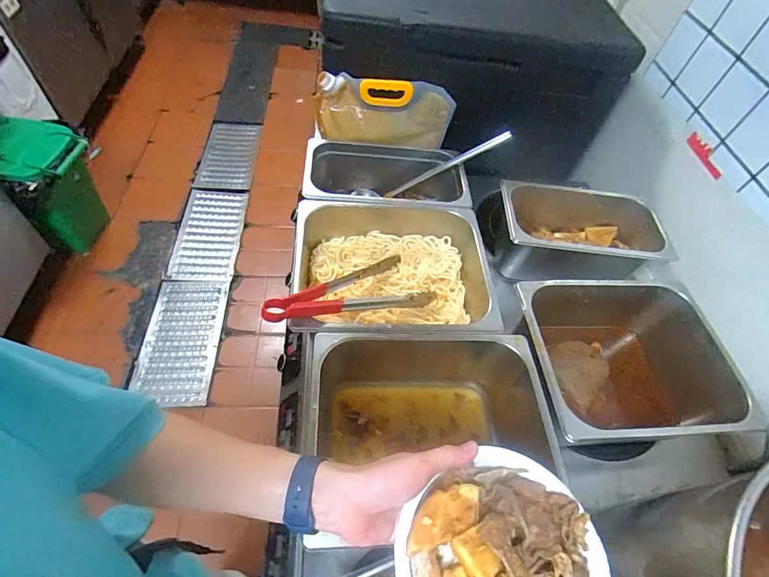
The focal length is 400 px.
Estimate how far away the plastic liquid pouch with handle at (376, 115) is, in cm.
82.9
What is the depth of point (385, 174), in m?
0.76
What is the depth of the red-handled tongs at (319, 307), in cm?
63.0
